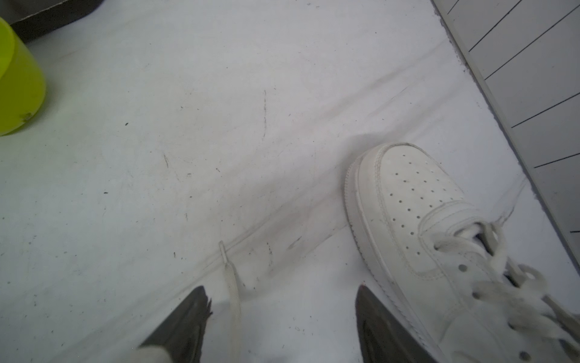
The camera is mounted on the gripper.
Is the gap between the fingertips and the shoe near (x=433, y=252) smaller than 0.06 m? No
